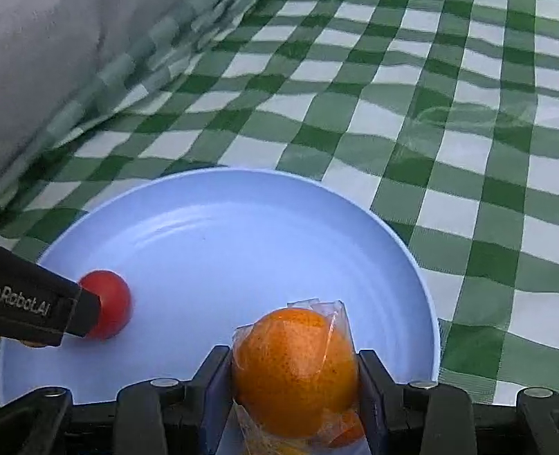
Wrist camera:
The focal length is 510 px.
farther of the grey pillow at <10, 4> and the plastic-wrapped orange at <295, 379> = The grey pillow
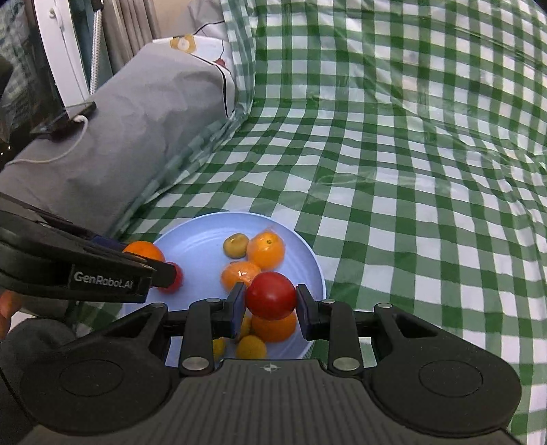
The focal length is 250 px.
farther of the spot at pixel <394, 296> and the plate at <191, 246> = The plate at <191, 246>
